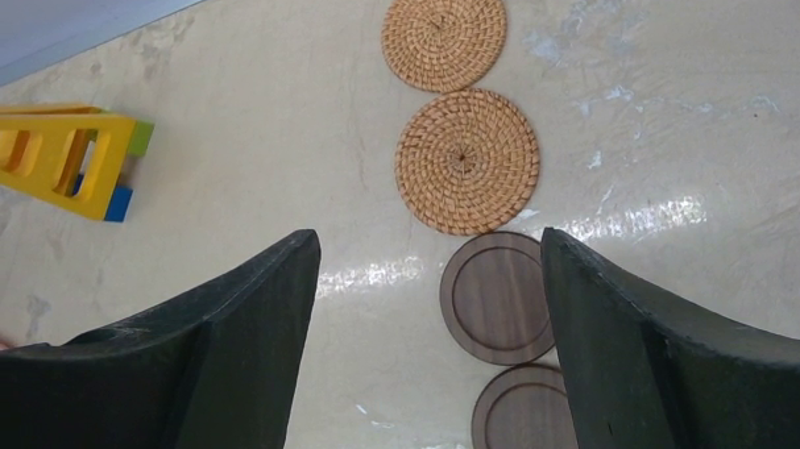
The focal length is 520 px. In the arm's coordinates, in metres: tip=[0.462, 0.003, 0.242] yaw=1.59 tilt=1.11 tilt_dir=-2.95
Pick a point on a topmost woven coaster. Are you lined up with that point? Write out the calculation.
Topmost woven coaster: pixel (443, 32)
Where the gripper would land if it went straight down: (537, 267)
Offset right in the picture ≈ -0.063 m
Offset up in the picture ≈ 0.179 m
Picture right, in the arm's axes = (cos(yaw), sin(yaw)) = (cos(1.59), sin(1.59)) = (-0.019, 1.000)
Picture up, in the arm's axes = (-sin(yaw), cos(yaw)) = (-1.000, -0.019)
Move = offset right × picture right + offset up × picture up = -0.063 × (-0.019, 1.000) + 0.179 × (-1.000, -0.019) = (-0.178, -0.066) m
Goal = tip + move = (0.462, 0.003) + (-0.178, -0.066) = (0.284, -0.063) m
Length of the move = √((-0.178)² + (-0.066)²) = 0.190 m
Lined up (within 0.02 m)? 0.190 ≥ 0.02, so no
